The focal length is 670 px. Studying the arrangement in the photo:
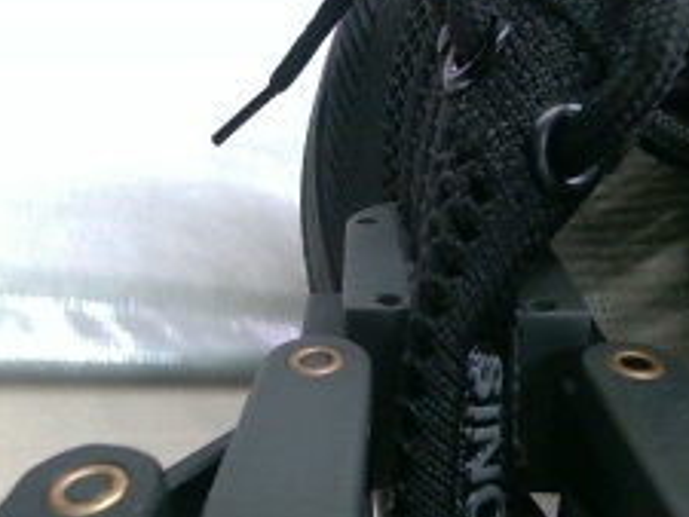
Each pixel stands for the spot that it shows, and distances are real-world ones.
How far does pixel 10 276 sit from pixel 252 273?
0.149 m

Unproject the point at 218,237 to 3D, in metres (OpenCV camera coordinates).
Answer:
(-0.088, -0.015, 0.480)

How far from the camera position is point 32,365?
351mm

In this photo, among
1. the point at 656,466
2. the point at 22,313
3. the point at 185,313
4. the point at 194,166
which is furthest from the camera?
the point at 194,166

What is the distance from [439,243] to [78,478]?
5.0cm

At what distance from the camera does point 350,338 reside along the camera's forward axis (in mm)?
86

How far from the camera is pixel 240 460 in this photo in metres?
0.061

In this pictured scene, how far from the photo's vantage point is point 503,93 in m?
0.088

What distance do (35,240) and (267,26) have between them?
445mm

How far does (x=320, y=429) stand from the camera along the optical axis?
65 millimetres

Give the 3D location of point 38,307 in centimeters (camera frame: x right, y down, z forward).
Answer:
(-16.8, 2.7, 37.7)

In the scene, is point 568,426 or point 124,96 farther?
point 124,96

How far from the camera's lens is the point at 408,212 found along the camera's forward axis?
106mm

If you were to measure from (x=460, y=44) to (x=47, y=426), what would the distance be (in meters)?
0.309

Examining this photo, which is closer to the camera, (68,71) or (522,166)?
(522,166)

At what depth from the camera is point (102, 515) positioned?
57 millimetres

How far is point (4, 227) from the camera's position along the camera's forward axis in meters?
0.405

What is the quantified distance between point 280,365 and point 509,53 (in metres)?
0.051

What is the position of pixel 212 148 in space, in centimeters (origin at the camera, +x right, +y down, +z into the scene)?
(-10.6, -9.0, 55.2)

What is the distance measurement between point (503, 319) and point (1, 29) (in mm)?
570

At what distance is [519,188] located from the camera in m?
0.086

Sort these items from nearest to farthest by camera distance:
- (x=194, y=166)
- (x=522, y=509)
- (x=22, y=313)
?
(x=522, y=509) → (x=22, y=313) → (x=194, y=166)

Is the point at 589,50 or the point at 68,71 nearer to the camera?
the point at 589,50
